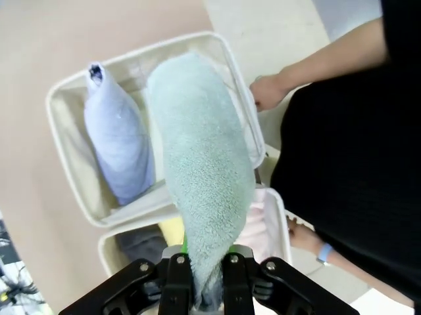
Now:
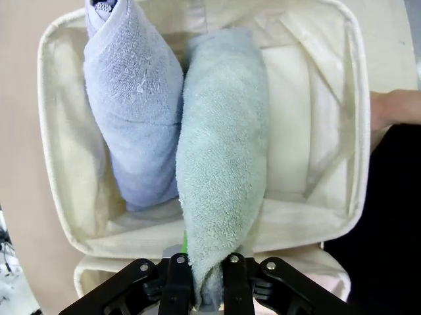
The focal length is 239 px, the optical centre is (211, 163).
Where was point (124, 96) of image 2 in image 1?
[111, 122]
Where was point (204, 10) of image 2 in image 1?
[138, 63]
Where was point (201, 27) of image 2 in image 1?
[138, 73]
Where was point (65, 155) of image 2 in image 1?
[77, 168]
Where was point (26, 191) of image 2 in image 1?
[37, 224]
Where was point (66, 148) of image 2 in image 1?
[76, 164]
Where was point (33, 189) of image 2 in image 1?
[42, 221]
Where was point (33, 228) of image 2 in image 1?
[49, 254]
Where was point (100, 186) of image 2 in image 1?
[101, 187]
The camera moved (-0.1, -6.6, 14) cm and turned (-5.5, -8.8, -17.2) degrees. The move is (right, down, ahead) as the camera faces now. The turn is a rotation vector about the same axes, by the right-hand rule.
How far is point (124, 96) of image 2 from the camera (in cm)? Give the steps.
Match in image 1: (111, 122)
Lens distortion: too large to triangulate
Estimated depth ≈ 15.7 cm
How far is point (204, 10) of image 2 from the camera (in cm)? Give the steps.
Match in image 1: (138, 63)
Lens distortion: too large to triangulate
Estimated depth ≈ 18.4 cm
